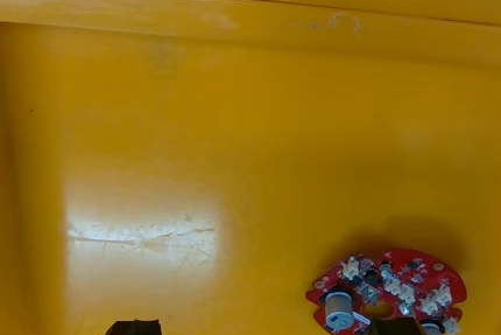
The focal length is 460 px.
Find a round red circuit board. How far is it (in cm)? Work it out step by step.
Position in the image: (424, 287)
Endpoints: (317, 305), (464, 286)
Span in the image = √((464 - 317)² + (305 - 286)²) = 148 px
Physical span ≈ 8.7 cm
Depth = focal length × physical span / span in the image = 460 × 8.7 / 148 = 27.0 cm
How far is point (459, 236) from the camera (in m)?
0.270
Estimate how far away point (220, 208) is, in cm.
25.7
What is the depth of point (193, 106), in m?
0.233
